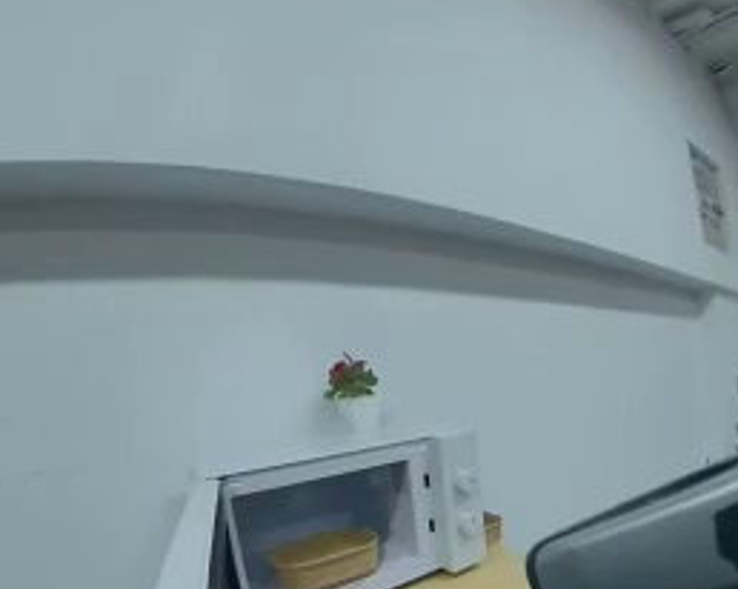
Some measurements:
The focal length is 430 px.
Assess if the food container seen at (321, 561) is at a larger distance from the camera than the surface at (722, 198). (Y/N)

N.

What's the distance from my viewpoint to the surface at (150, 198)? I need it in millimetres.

890 mm.

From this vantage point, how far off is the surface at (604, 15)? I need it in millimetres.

1688 mm.

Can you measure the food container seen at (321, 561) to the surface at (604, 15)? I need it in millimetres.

2314 mm.

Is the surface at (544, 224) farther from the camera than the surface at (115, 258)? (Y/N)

Y.

